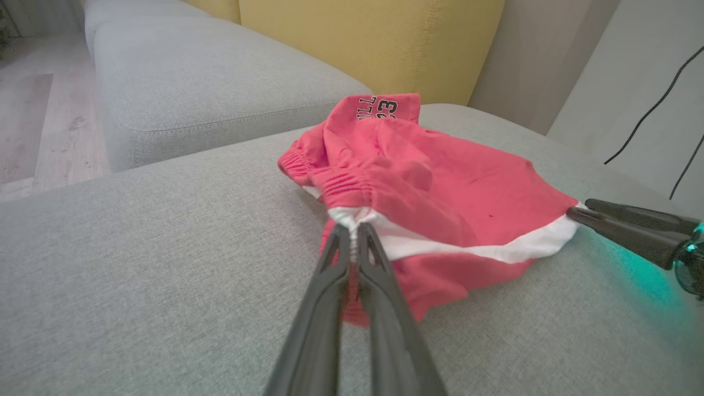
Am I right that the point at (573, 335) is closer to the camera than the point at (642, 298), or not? yes
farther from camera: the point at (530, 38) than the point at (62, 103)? no
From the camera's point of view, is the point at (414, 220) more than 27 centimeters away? no
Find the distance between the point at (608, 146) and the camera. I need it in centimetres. 82.1 centimeters
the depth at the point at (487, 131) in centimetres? 44.5 centimeters
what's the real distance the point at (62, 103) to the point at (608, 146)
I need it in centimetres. 217.8 centimeters
